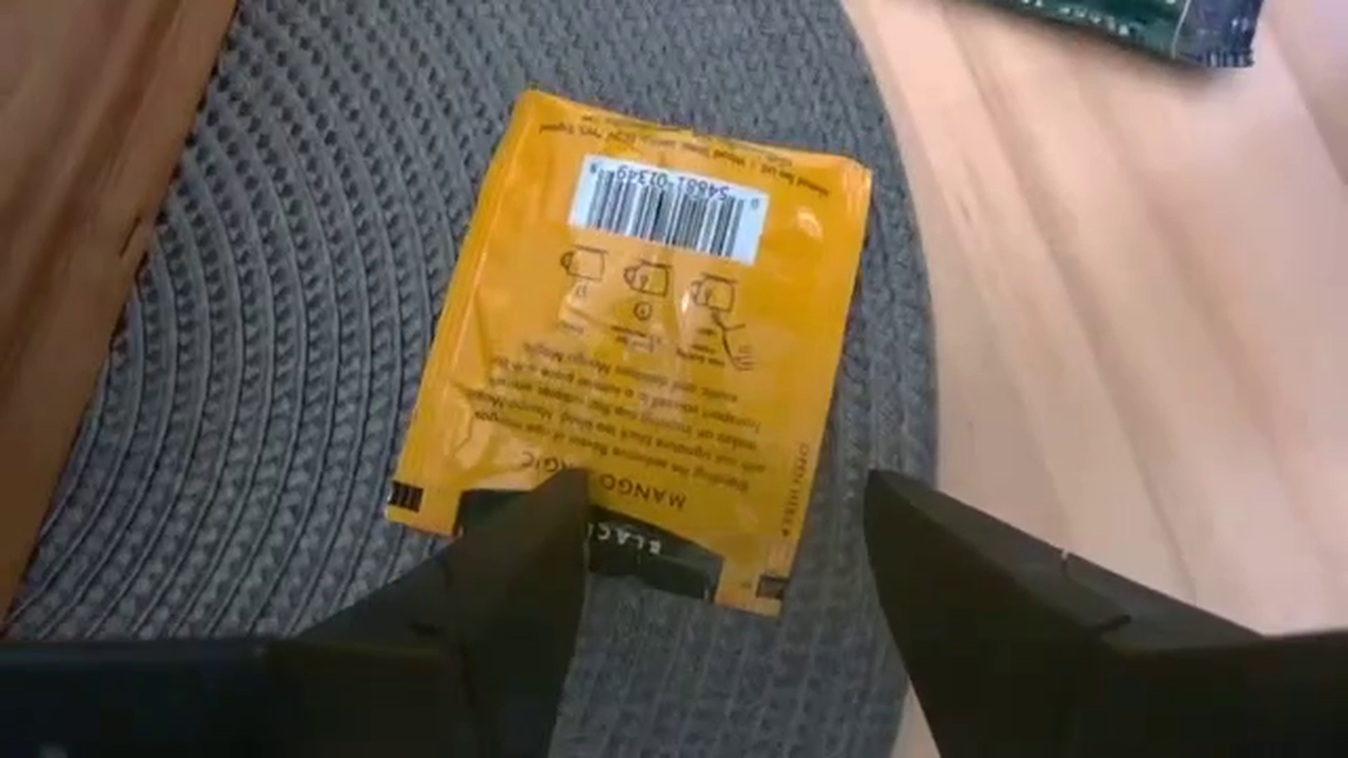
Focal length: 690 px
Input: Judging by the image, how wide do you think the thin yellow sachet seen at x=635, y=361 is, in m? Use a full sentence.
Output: The real-world width of the thin yellow sachet seen at x=635, y=361 is close to 0.064 meters.
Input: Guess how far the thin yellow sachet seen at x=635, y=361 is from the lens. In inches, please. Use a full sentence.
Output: The distance between the lens and the thin yellow sachet seen at x=635, y=361 is 4.2 inches.
